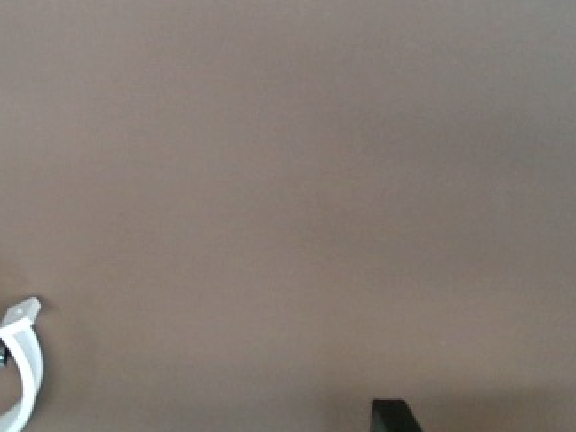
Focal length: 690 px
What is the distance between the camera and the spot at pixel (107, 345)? 484 millimeters
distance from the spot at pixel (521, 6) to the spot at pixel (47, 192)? 300 millimeters
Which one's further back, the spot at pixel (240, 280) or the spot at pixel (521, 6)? the spot at pixel (240, 280)
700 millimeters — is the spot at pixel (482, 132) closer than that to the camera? yes
